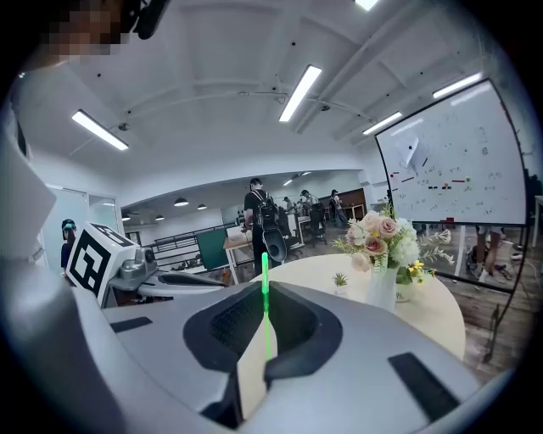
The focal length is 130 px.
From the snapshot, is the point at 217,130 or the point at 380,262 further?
the point at 217,130

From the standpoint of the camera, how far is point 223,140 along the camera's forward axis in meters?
2.722

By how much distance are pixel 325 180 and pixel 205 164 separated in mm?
4222

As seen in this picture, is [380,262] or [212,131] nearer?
[380,262]

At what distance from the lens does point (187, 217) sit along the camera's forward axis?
377.5cm

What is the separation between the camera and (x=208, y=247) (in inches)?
104.43

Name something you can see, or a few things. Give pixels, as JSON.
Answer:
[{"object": "whiteboard", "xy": [450, 169]}, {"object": "star stick", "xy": [265, 275]}]

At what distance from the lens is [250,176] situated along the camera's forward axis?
2949mm

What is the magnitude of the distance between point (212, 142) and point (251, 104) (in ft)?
4.119

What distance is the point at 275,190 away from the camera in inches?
169.21

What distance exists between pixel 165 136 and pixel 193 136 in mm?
748

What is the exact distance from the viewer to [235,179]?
286.3 centimetres

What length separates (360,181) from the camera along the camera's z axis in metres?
4.315

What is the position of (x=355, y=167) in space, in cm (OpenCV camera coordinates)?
(300.8, -181.3, 388.6)

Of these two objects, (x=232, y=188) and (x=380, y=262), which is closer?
(x=380, y=262)

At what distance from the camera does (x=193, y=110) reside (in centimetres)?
198.8

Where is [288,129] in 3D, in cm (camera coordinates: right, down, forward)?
(52.8, -253.1, 318.4)

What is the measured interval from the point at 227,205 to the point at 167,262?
2471 mm
